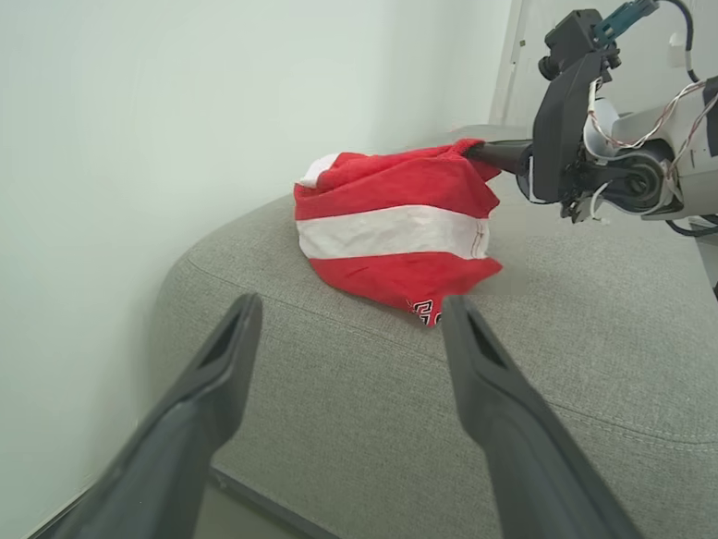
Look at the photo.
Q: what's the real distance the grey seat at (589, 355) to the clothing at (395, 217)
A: ~17.8 cm
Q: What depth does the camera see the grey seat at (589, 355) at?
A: ~33.1 cm
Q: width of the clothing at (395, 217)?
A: ~16.2 cm
